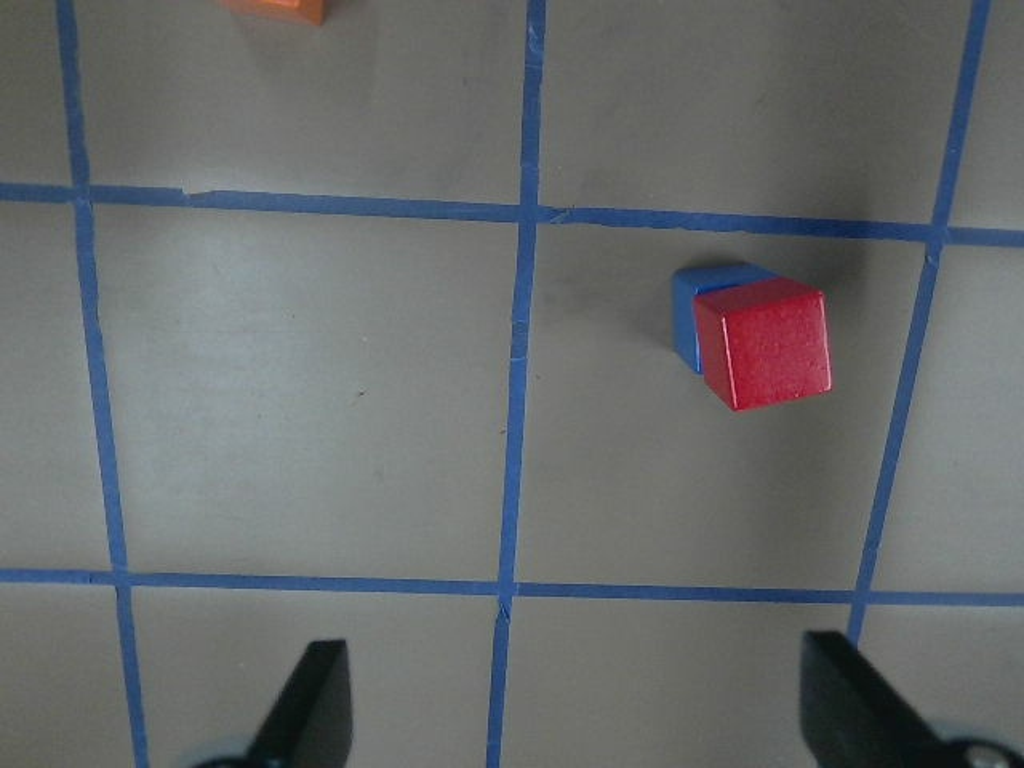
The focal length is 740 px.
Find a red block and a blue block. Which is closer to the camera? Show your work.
Red block: at (762, 332), depth ≈ 34.6 cm
Blue block: at (692, 284), depth ≈ 40.0 cm
Depths: 34.6 < 40.0
Closer to the camera: red block
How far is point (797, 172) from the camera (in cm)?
41.9
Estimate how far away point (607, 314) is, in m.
0.439
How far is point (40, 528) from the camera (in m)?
0.464
